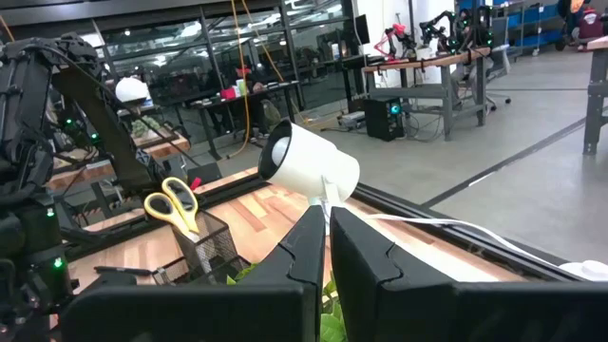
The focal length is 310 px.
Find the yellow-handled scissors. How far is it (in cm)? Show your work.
Pixel: (172, 205)
Endpoints: (168, 222), (188, 187)
Size in the image = √((188 - 168)² + (222 - 187)²) = 40 px
Physical size ≈ 6.2 cm
Distance = focal length × physical size / size in the image = 310 × 6.2 / 40 = 48.0 cm
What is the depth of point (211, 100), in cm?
406.9
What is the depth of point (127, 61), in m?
4.204
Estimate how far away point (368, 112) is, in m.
3.733
